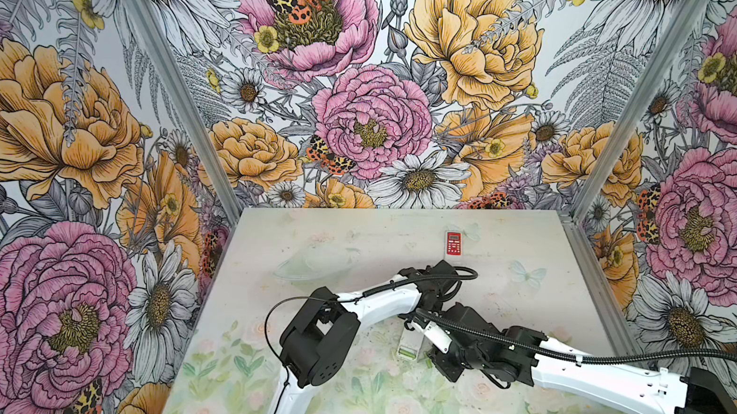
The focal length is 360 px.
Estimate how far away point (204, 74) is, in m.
0.91
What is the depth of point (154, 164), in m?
0.85
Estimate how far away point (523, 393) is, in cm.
85.5
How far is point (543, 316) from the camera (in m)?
1.00
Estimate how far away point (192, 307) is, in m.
1.02
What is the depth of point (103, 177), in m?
0.70
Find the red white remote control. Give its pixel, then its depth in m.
(453, 238), 1.153 m
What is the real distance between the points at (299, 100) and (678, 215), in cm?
98.6
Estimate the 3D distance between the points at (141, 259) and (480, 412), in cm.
84.9
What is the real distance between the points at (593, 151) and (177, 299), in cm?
127.0
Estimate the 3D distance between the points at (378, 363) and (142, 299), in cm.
56.6
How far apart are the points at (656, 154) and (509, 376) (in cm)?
74.8
